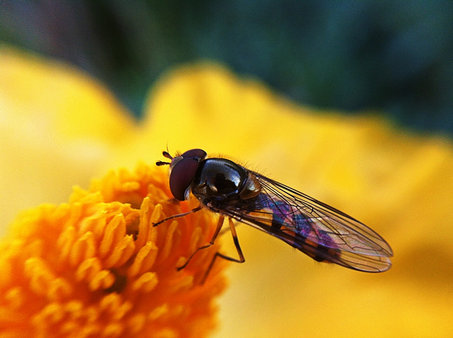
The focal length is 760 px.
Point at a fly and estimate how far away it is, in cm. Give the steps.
Location: (272, 212)
Edge pixels: (156, 163), (390, 263)
Size in pixels = √((390 - 156)² + (263 - 163)²) = 254 px
Real size ≈ 1.0 cm
Depth = focal length · real size / size in pixels = 760 · 1.0 / 254 = 3.0 cm
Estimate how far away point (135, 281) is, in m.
0.031
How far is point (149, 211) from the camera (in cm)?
3.0
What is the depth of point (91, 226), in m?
0.030
